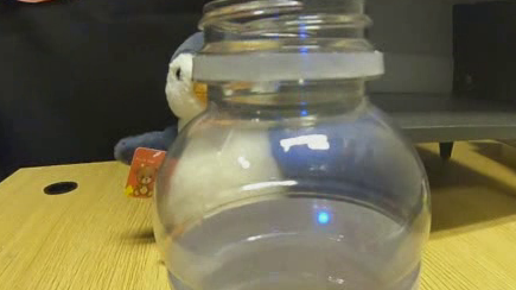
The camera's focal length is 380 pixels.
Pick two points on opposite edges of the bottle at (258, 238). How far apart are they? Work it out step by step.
Actual size: about 6.3 cm
Edge pixels: (158, 238), (427, 238)
Size in pixels = 427 - 158 = 269 px
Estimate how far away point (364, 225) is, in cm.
7.8
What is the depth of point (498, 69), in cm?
47.5
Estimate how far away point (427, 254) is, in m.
0.339
